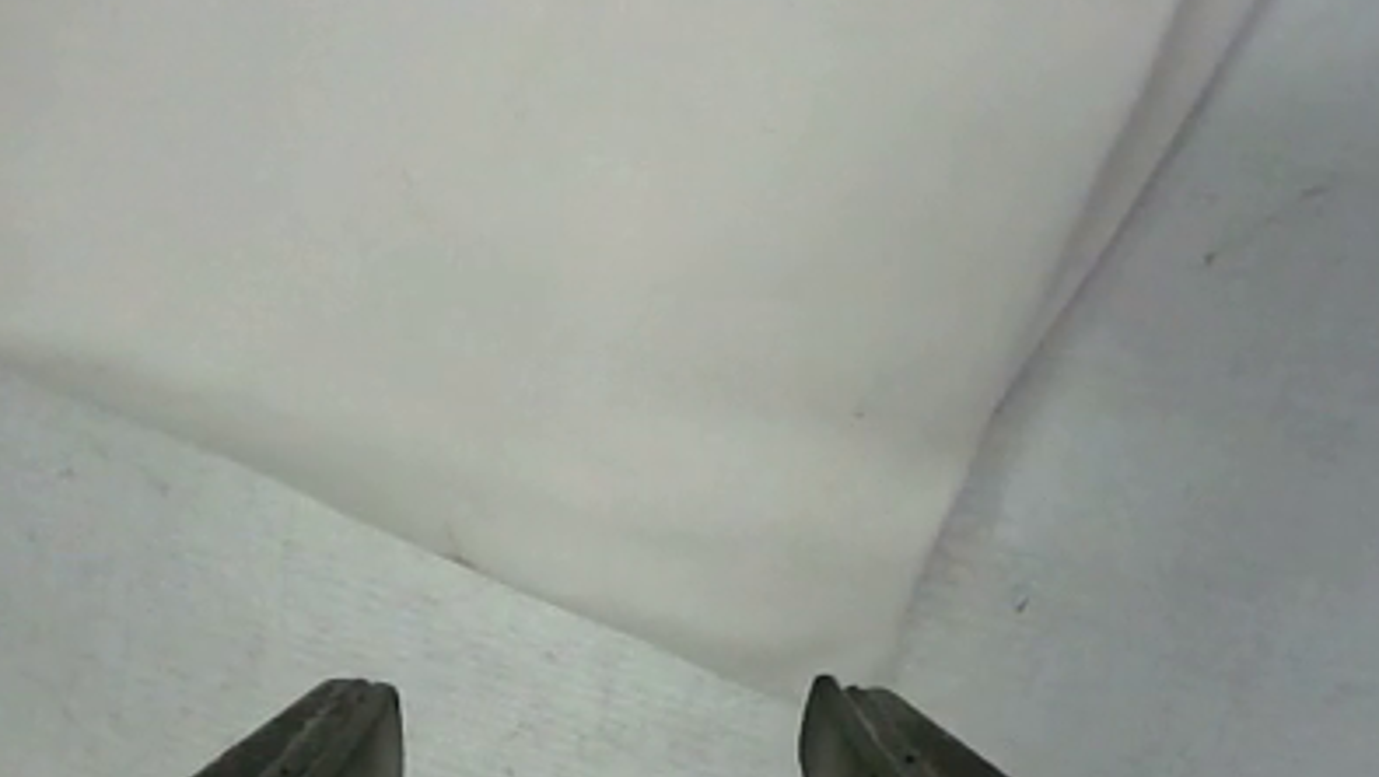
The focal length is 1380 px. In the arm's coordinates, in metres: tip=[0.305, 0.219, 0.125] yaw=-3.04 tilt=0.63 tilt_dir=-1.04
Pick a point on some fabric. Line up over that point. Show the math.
Fabric: pixel (561, 120)
Where the gripper would land: (776, 438)
Gap right in the picture ≈ -0.042 m
Gap up in the picture ≈ 0.058 m
Picture right, in the arm's axes = (cos(yaw), sin(yaw)) = (cos(-3.04), sin(-3.04)) = (-0.995, -0.101)
Picture up, in the arm's axes = (-sin(yaw), cos(yaw)) = (0.101, -0.995)
Move = gap right * picture right + gap up * picture up = -0.042 * (-0.995, -0.101) + 0.058 * (0.101, -0.995) = (0.048, -0.053) m
New position = tip + move = (0.305, 0.219) + (0.048, -0.053) = (0.353, 0.166) m
Length of the move = sqrt(0.048^2 + (-0.053)^2) = 0.072 m
Already lined up (within 0.02 m)? 0.072 >= 0.02, so no
